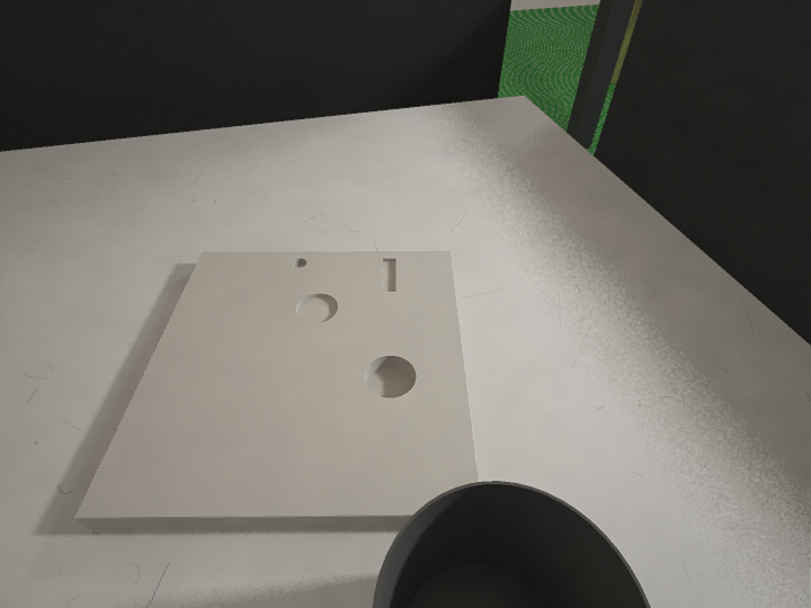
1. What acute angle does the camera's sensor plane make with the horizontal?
45 degrees
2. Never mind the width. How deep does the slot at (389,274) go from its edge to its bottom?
0.4 centimeters
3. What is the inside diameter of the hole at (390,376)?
3.3 centimeters
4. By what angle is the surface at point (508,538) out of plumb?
5 degrees
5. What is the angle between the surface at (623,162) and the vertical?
0 degrees
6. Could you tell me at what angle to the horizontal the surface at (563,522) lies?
89 degrees
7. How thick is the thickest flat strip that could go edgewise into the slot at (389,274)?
1.1 centimeters
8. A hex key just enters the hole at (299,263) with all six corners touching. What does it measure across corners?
1.1 centimeters
